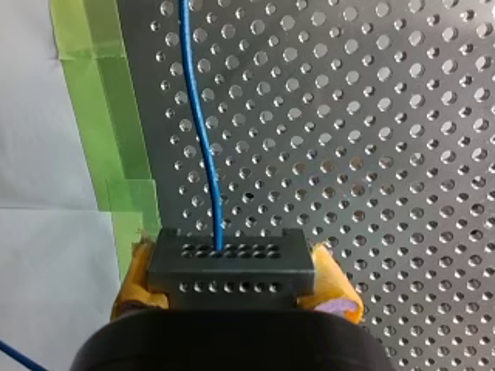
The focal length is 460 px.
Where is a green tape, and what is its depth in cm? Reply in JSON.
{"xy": [85, 19], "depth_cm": 32.8}
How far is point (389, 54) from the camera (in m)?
0.304
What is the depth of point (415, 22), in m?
0.295
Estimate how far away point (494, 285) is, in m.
0.345
